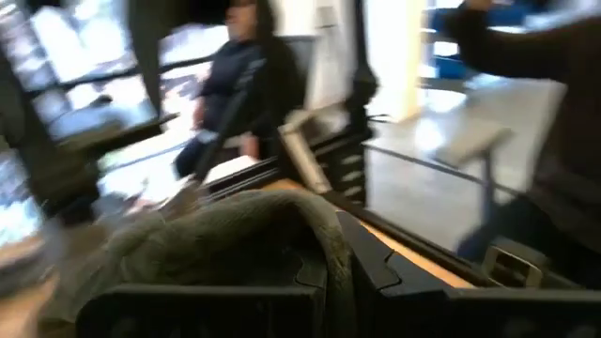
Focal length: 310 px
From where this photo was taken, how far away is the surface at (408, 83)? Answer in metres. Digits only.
3.22
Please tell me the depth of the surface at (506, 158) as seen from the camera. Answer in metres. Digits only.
2.24
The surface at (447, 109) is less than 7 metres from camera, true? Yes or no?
yes
